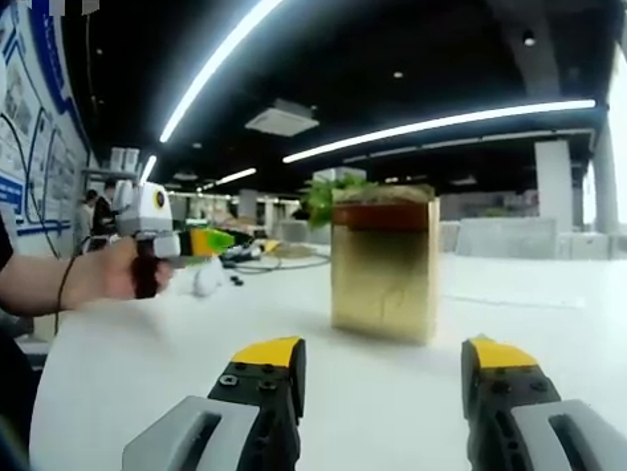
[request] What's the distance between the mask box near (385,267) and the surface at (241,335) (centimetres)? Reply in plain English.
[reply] The distance separating the mask box near (385,267) and the surface at (241,335) is roughly 18.5 cm.
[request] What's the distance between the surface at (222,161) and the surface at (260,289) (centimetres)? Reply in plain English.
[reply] The distance separating the surface at (222,161) and the surface at (260,289) is roughly 596.5 cm.
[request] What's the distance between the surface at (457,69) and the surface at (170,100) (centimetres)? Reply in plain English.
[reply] The distance separating the surface at (457,69) and the surface at (170,100) is roughly 439.1 cm.
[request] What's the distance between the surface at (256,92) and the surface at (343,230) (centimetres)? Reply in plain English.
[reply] The distance separating the surface at (256,92) and the surface at (343,230) is roughly 416.6 cm.
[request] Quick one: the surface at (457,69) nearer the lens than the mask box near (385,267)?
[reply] Nope
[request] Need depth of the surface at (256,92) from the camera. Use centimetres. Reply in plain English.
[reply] Along the camera's viewing axis, the surface at (256,92) is 379.6 cm out.
